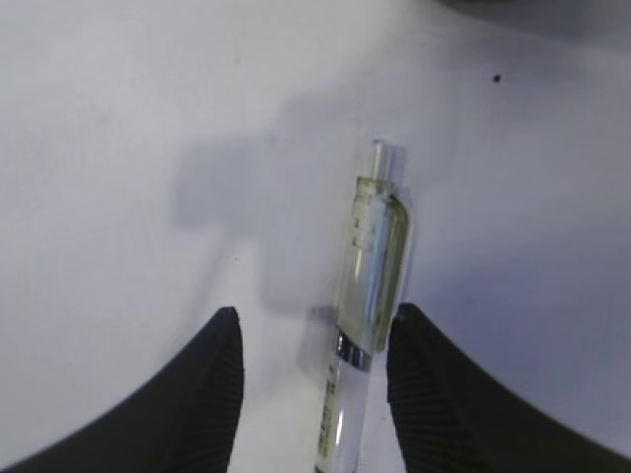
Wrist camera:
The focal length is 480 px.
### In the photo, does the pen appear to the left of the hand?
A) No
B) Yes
A

